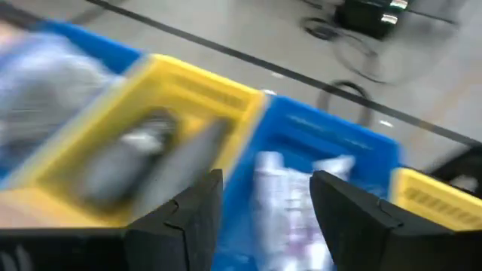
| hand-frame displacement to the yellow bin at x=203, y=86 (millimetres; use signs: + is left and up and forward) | (44, 22, 121) |
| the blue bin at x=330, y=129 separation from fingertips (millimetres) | 119 |
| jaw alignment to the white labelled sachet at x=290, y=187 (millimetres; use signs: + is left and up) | (-31, -59) |
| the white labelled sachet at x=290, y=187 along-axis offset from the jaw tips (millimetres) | 87 |
